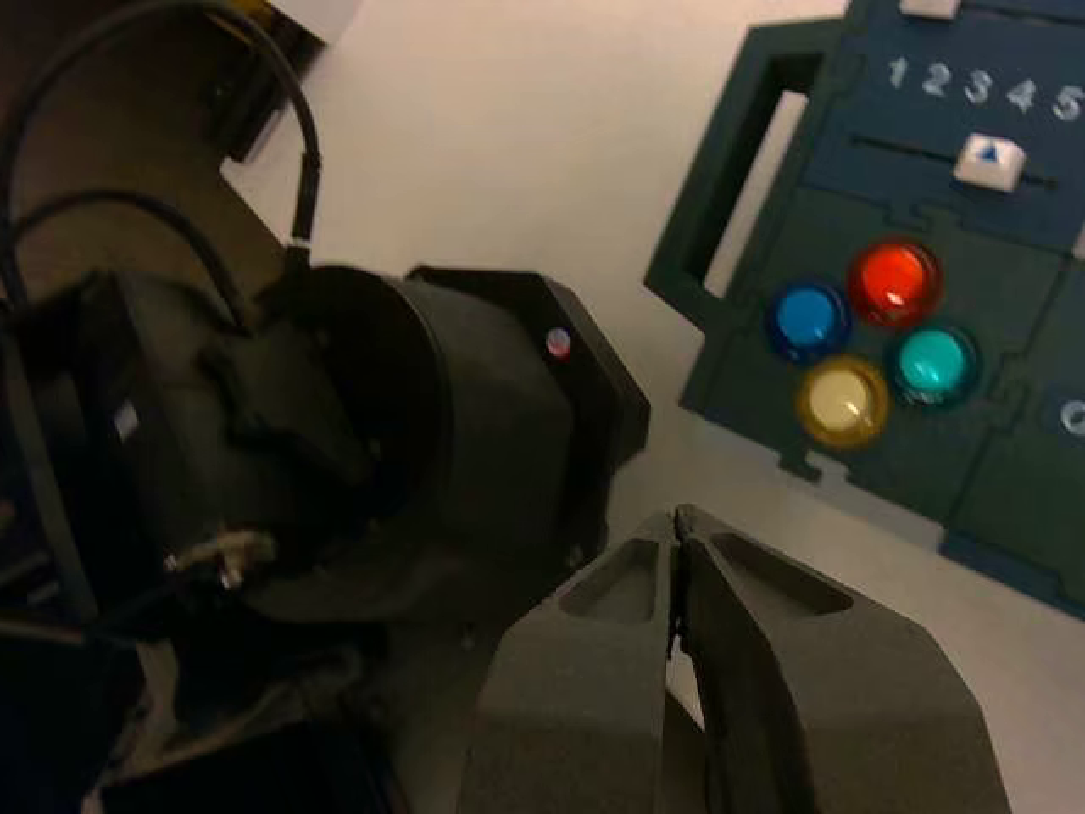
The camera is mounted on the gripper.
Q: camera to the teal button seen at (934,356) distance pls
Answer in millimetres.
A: 245 millimetres.
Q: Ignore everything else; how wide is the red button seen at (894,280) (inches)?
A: 1.2 inches.
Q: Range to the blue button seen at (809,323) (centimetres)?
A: 26.5 centimetres.
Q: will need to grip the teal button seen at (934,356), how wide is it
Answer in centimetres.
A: 2.3 centimetres.
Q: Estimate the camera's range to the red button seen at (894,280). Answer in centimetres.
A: 25.4 centimetres.
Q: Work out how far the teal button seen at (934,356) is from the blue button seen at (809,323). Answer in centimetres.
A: 4.5 centimetres.
